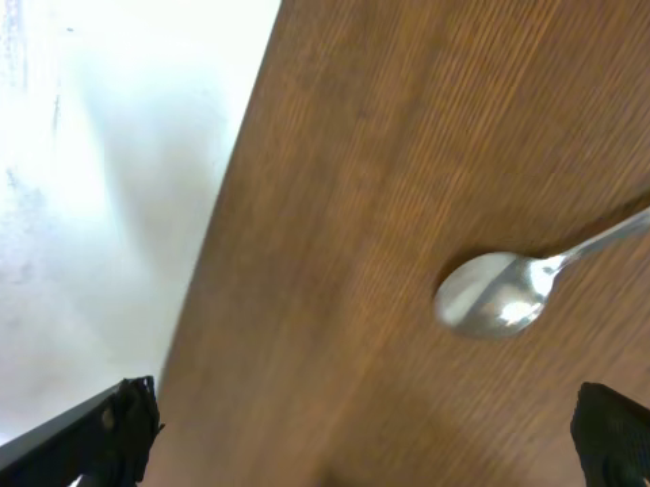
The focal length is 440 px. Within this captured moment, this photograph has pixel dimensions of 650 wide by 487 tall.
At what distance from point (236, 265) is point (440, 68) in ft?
0.605

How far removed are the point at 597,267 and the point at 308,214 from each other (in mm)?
161

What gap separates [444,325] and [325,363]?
87 millimetres

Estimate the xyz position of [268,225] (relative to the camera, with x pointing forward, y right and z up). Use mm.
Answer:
(291, -36, 12)

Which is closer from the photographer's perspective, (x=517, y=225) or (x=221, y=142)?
(x=517, y=225)

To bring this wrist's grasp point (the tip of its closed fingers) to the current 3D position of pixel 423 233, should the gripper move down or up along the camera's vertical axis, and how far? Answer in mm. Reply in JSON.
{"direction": "up", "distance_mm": 40}

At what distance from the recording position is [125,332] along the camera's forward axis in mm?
314

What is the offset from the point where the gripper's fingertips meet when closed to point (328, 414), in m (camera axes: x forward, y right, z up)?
(0.196, -0.005, -0.078)

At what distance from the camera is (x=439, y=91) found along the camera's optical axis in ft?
0.723

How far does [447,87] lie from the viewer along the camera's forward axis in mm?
218

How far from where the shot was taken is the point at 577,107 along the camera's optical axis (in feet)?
0.619

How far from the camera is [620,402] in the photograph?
0.250 feet

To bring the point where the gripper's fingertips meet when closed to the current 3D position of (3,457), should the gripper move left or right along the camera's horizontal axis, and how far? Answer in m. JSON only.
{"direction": "left", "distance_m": 0.053}

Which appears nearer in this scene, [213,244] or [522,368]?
[522,368]

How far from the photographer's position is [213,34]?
24.1cm

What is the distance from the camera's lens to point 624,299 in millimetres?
190

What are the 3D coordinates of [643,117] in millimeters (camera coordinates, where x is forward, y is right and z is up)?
(176, 137, 54)

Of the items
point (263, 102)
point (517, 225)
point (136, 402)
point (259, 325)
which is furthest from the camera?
point (259, 325)

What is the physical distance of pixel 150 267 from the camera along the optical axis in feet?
0.989

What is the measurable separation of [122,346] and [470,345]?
23.7 cm

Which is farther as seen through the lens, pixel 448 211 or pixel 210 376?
pixel 210 376

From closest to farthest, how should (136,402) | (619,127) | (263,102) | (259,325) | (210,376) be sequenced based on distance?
(136,402) < (619,127) < (263,102) < (259,325) < (210,376)

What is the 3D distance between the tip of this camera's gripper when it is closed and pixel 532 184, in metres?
0.156

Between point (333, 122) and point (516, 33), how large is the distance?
4.17 inches

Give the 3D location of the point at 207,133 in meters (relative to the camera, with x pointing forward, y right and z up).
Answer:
(0.278, -0.072, 0.068)

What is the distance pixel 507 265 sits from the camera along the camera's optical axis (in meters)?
0.211

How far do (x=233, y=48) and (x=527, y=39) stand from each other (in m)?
0.159
